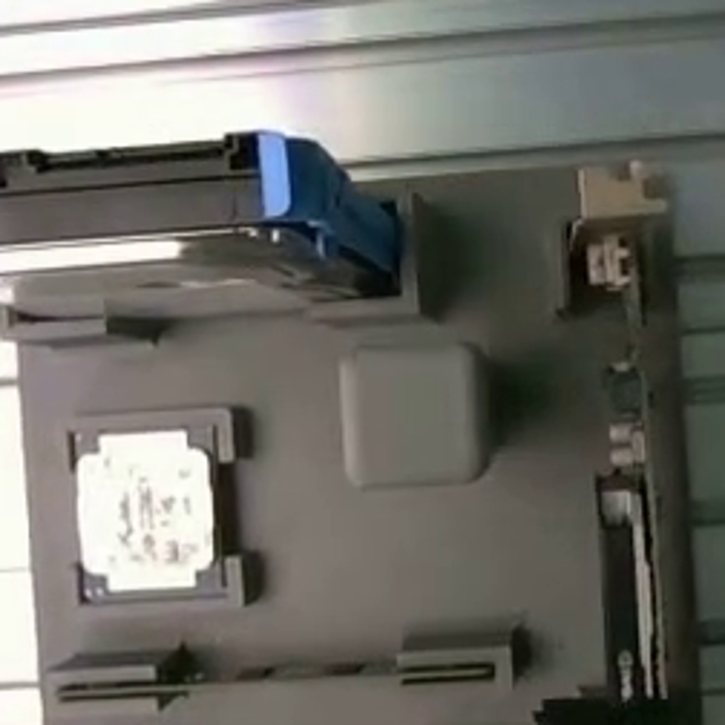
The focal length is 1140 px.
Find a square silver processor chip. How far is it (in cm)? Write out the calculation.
Location: (142, 484)
Opposite edges: (143, 431), (151, 592)
Apparent size = sqrt((151 - 143)^2 + (592 - 431)^2) = 161 px
True size ≈ 5.1 cm
Distance from the camera = focal length * true size / apparent size = 1140 * 5.1 / 161 = 36.1 cm
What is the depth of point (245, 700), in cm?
37.0
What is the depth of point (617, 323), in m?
0.360
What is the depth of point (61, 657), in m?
0.374
